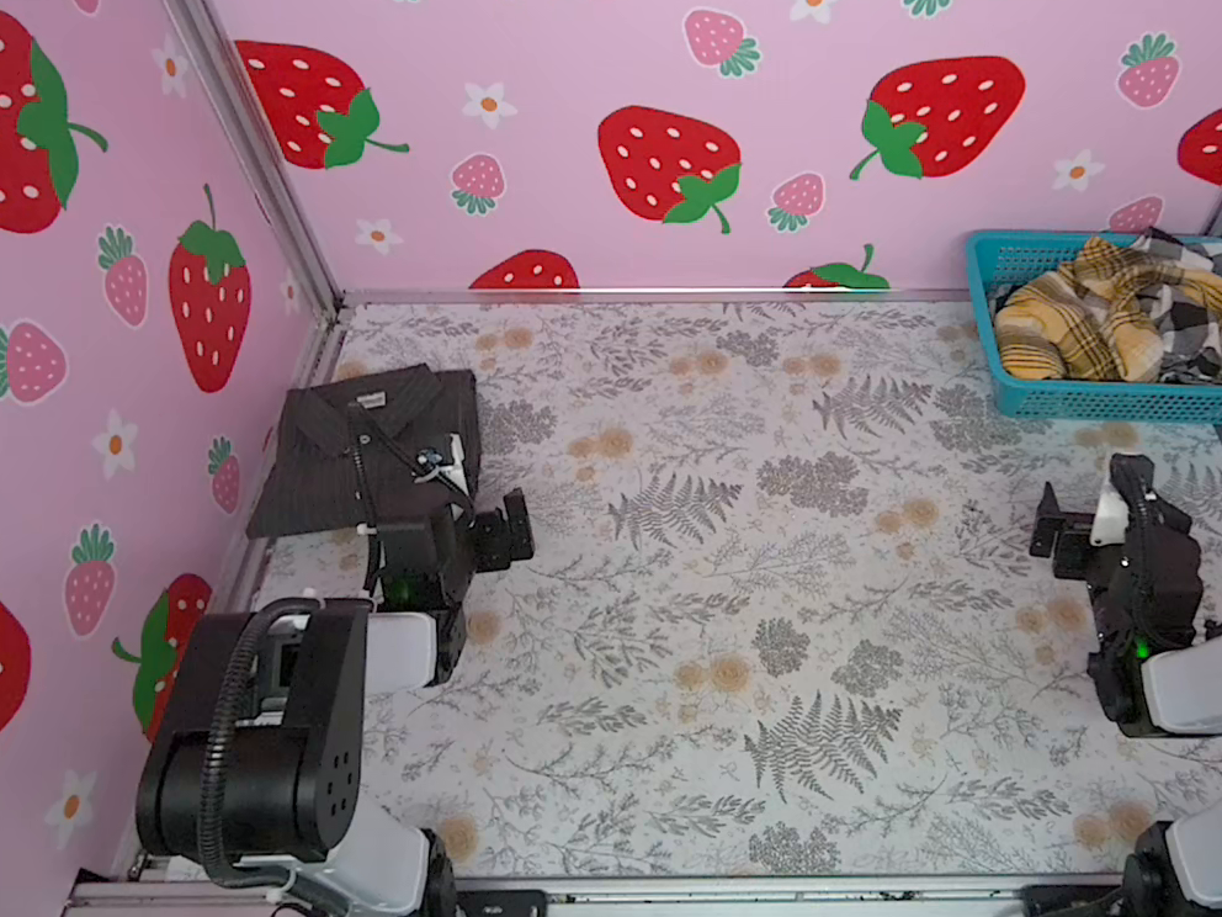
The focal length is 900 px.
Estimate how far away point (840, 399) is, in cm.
112.7
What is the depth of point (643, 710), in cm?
88.1
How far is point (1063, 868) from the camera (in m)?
0.79
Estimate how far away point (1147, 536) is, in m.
0.75
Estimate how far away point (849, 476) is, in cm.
105.4
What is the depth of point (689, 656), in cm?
91.7
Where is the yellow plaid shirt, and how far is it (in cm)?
(1083, 321), 105.6 cm
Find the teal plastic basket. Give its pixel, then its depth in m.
(1029, 399), 1.055 m
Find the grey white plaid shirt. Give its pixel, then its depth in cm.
(1196, 345), 101.5 cm
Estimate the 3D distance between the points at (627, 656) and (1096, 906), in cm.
46.3
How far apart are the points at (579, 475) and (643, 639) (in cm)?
21.9
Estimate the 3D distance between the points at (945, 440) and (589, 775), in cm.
55.3
